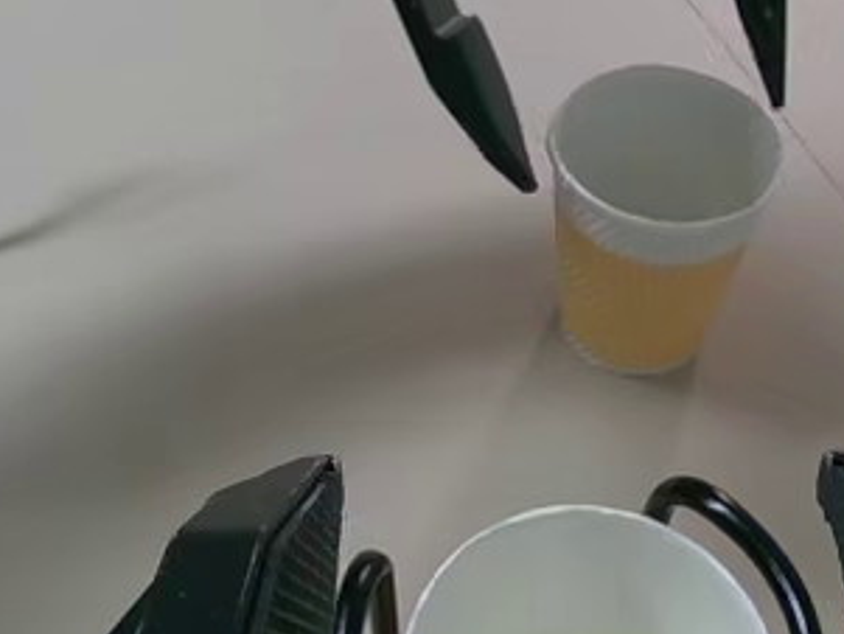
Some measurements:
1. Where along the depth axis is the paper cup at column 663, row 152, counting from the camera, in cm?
36.2 cm.
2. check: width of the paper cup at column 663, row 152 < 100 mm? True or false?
True.
